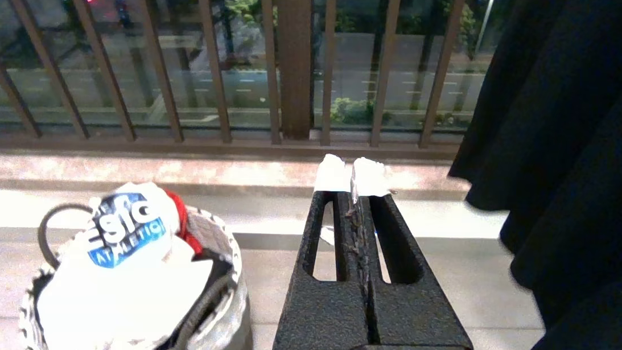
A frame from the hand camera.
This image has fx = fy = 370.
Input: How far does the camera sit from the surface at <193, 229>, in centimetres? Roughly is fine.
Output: Its depth is about 83cm.
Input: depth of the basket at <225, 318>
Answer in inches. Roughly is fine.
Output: Close to 25in.
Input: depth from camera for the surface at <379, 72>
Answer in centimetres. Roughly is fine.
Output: Close to 87cm.
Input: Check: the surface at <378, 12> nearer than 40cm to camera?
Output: no
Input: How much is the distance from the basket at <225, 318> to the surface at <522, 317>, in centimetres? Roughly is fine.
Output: About 81cm apart.
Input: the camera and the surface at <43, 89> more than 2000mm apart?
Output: no
